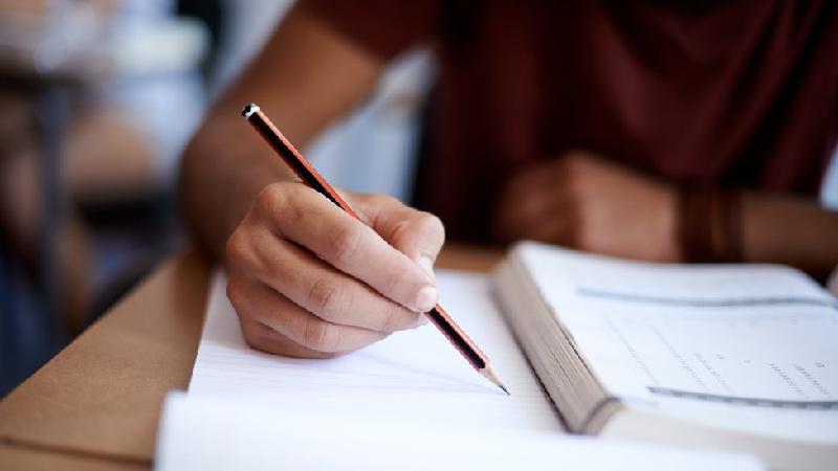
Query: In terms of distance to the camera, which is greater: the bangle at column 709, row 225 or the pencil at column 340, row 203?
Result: the bangle
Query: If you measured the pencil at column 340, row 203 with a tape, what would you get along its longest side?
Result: about 17.3 centimeters
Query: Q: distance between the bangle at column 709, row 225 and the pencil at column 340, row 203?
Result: about 29.0 centimeters
